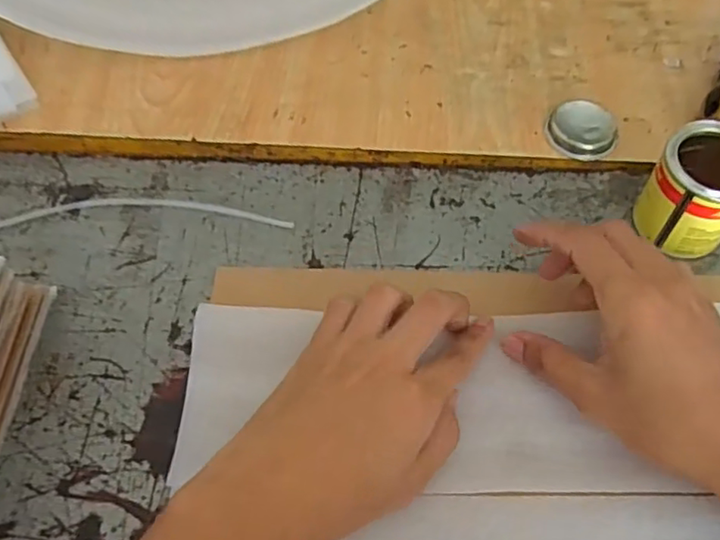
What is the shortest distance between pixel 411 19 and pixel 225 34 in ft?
0.446

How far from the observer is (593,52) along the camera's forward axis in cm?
44.9

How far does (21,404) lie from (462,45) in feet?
1.206

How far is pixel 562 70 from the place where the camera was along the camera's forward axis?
43.9cm

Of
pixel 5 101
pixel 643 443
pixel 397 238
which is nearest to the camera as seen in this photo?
pixel 643 443

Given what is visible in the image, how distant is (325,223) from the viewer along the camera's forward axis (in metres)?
0.384

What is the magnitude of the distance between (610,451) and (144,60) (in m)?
0.394

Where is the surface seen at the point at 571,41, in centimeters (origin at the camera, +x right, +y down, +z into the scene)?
(16.0, -17.0, 45.6)

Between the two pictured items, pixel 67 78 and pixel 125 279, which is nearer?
pixel 125 279

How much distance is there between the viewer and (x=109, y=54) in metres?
0.452

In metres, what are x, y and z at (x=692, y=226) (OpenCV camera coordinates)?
(0.191, -0.025, 0.327)

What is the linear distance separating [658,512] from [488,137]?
0.255 metres

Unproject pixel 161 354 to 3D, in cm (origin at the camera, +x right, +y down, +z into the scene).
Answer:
(-10.7, 4.8, 34.0)

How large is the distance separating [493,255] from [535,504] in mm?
152

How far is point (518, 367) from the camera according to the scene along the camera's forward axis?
0.312 metres

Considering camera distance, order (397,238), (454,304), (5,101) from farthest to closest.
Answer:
(5,101)
(397,238)
(454,304)

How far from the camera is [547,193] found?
386 millimetres

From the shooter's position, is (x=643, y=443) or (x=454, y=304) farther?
(x=454, y=304)

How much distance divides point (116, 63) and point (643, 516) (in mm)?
434

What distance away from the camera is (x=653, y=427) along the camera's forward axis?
0.249 m

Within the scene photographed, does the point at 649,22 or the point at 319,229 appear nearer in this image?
the point at 319,229

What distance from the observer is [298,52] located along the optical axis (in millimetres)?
456

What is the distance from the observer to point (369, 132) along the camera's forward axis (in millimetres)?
412
